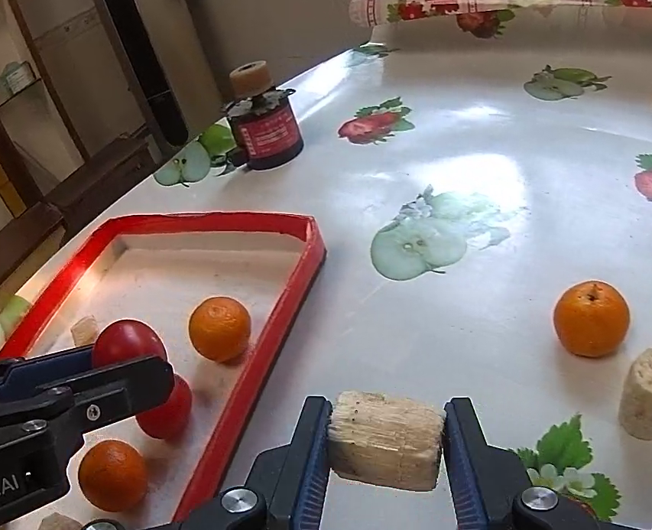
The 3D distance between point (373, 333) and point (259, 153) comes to 0.227 m.
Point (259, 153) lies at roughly 0.405 m from the camera.
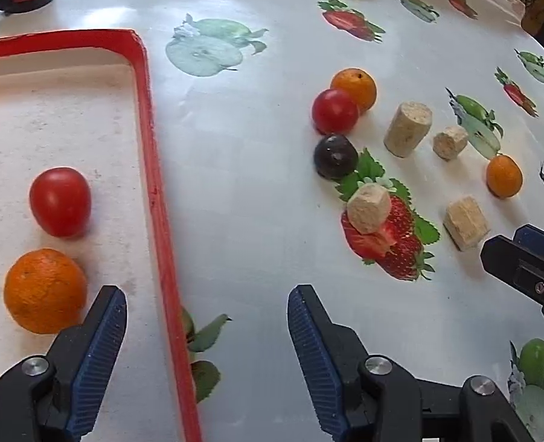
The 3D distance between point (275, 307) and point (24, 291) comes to 0.114 m.
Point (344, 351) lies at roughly 0.089 m from the camera.
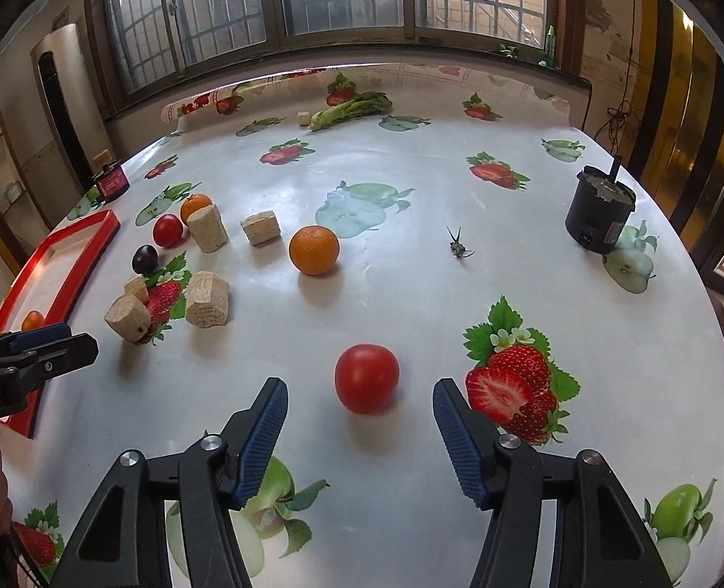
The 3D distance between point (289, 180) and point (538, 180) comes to 0.287 m.
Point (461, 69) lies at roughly 0.427 m from the camera.
